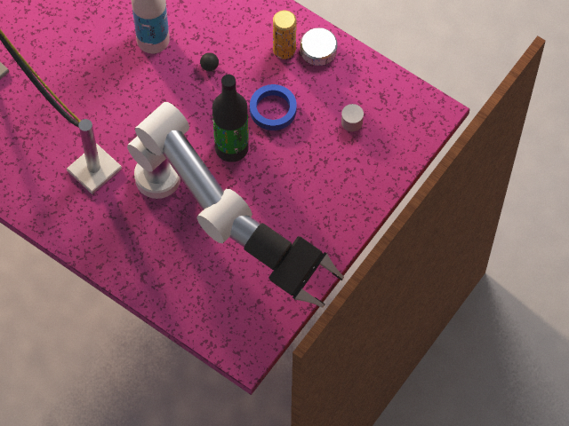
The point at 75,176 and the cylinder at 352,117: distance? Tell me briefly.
Roughly 63 cm.
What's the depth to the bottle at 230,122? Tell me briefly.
389 cm from the camera.
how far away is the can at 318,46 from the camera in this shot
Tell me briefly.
The depth is 414 cm.
